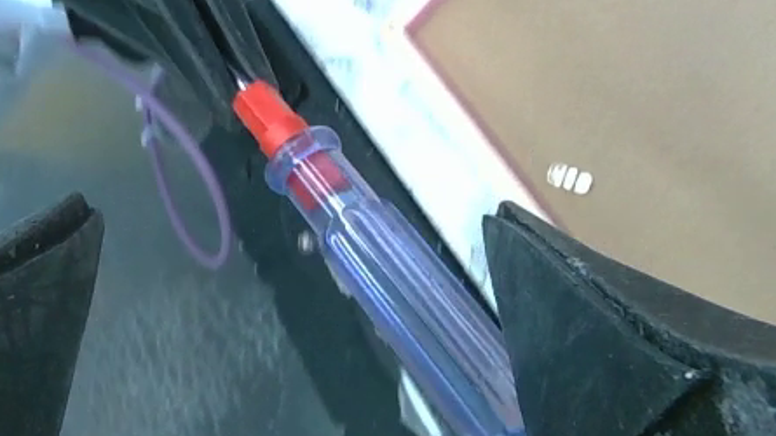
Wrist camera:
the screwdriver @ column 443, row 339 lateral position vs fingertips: right 0.030 metres
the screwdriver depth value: 0.129 metres
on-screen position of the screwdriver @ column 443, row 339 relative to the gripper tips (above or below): below
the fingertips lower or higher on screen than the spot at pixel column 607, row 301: higher
